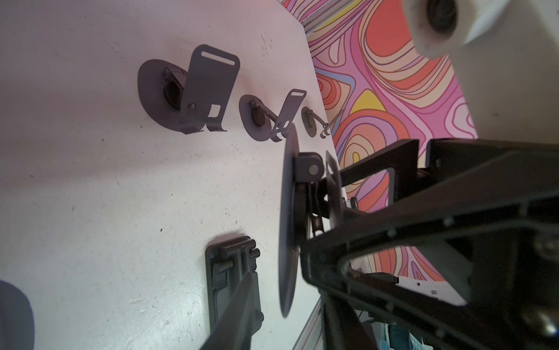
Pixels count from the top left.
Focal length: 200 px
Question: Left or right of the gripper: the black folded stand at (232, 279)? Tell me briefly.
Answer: From what I can see, left.

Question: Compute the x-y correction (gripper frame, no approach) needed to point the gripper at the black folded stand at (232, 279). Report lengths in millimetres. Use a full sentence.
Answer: It's 58 millimetres to the left and 126 millimetres down in the gripper's frame.

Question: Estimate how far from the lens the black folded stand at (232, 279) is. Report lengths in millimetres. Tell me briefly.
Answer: About 235 millimetres from the camera.

